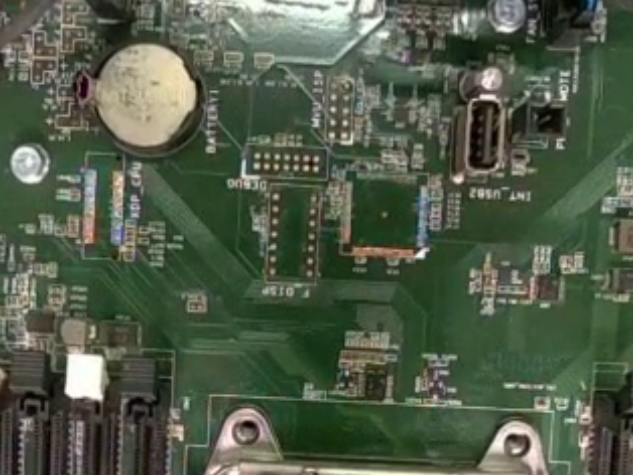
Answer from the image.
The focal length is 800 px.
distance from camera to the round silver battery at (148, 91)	157 millimetres.
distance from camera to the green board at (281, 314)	163 millimetres.
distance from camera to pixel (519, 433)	163 millimetres.
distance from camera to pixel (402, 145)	164 millimetres.
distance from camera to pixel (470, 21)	165 millimetres.
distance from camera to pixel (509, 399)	163 millimetres.
